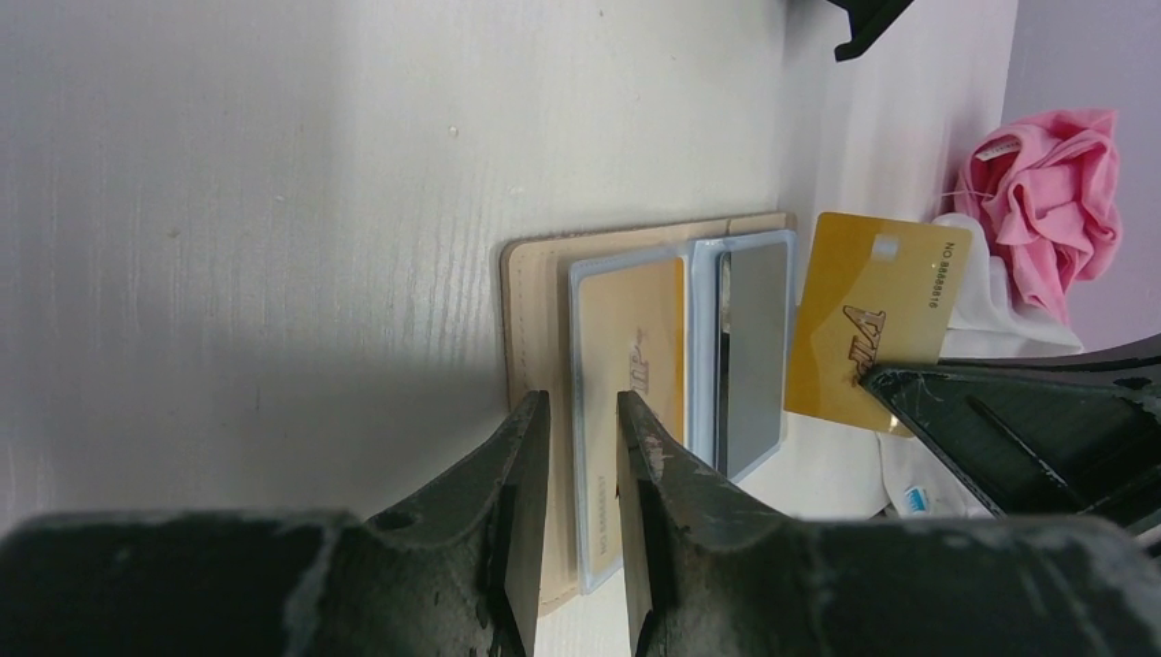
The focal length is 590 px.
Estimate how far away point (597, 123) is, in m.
0.161
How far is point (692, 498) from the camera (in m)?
0.081
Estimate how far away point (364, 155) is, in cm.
11.4
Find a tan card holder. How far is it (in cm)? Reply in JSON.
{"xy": [538, 259], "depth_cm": 14.8}
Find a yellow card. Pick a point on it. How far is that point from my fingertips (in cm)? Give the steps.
Where the fingertips would meet: at (582, 404), depth ≈ 14.9 cm
Yellow card: at (885, 274), depth ≈ 22.7 cm
Forward = object depth − fingertip depth = 22.7 − 14.9 = 7.8 cm
Right of the fingertips ≈ 11.6 cm
Down from the fingertips ≈ -4.0 cm
Distance = √(forward² + right² + down²) = √(7.8² + 11.6² + (-4.0)²) = 14.5 cm
